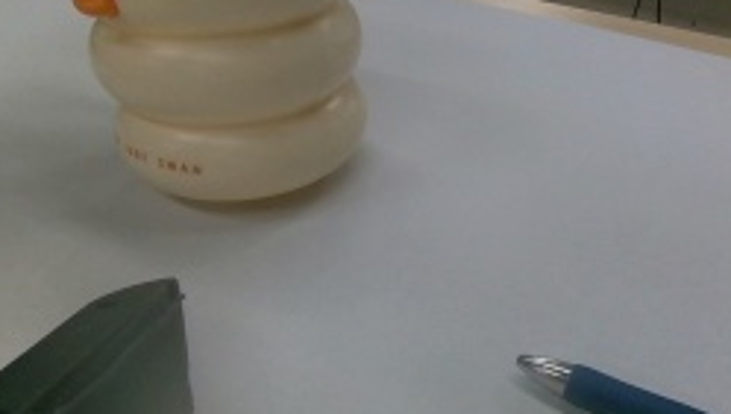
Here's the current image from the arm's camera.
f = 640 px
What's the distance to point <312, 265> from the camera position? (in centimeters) Its depth is about 22.7 cm.
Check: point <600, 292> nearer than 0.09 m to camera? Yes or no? no
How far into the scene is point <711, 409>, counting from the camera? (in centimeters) About 16.6 cm from the camera.
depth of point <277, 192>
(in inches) About 9.9 in from the camera.
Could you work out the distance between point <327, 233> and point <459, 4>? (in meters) It's about 0.286 m.
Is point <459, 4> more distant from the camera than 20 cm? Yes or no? yes
